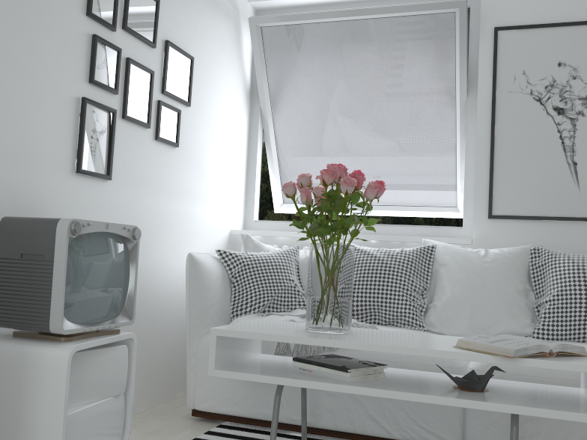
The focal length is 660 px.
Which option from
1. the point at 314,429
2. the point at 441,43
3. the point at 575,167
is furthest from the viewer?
the point at 441,43

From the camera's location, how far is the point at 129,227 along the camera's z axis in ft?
7.44

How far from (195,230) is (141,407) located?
38.7 inches

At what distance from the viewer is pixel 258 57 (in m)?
4.17

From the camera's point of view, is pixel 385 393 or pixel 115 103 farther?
pixel 115 103

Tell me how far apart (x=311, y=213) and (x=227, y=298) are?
1.09 meters

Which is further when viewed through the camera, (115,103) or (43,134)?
(115,103)

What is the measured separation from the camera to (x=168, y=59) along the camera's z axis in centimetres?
326

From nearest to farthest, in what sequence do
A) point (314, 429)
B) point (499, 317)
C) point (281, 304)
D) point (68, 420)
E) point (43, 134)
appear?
point (68, 420)
point (43, 134)
point (314, 429)
point (499, 317)
point (281, 304)

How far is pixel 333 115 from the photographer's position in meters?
4.24

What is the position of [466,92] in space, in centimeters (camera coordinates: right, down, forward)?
(101, -74, 390)

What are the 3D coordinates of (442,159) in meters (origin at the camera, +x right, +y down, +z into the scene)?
(0.92, -0.37, 4.16)

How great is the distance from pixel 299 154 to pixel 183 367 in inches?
64.5

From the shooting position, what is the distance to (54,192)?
8.13ft

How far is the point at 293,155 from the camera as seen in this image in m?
4.44

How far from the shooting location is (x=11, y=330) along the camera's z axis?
2.17 metres

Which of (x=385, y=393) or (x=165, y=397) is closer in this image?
(x=385, y=393)

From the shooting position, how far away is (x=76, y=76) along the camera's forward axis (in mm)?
2585

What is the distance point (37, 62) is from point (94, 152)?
46 cm

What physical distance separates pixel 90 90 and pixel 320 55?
1795mm

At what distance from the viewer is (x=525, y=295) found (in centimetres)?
315

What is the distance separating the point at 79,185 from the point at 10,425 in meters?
1.02

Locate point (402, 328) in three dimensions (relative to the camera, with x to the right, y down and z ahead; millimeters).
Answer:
(515, 512, 3174)
